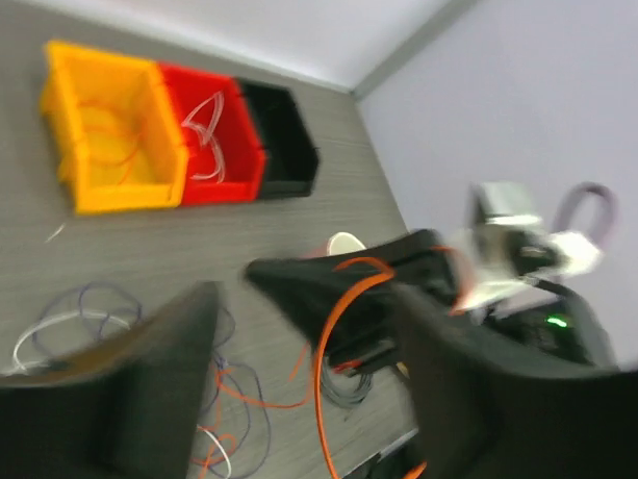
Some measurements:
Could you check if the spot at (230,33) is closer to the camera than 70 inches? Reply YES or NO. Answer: YES
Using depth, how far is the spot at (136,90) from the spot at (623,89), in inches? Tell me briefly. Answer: Around 29 inches.
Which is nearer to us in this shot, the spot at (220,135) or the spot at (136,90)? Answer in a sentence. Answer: The spot at (136,90) is in front.
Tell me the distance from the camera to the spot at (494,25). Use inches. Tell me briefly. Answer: Approximately 31 inches.
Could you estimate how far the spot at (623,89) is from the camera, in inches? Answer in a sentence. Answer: It's roughly 26 inches from the lens.
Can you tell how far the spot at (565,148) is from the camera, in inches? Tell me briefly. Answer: Maybe 29 inches.
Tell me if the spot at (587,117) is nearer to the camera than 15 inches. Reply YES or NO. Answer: NO
